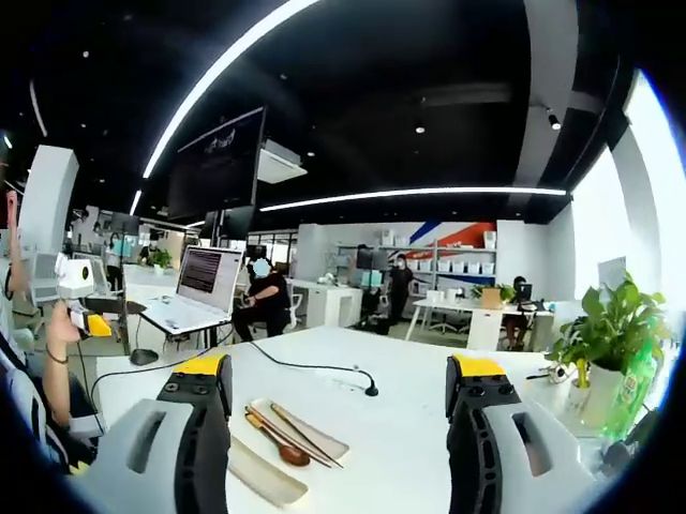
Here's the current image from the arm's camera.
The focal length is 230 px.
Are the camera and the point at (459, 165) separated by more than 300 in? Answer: No.
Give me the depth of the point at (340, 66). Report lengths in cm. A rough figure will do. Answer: About 168 cm from the camera.
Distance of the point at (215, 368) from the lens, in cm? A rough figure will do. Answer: About 8 cm.
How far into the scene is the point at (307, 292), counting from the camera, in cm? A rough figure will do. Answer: It's roughly 394 cm from the lens.
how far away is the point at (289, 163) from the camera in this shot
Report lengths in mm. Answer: Somewhere near 3127 mm.
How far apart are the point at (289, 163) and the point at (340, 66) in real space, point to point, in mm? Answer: It comes to 1710 mm.
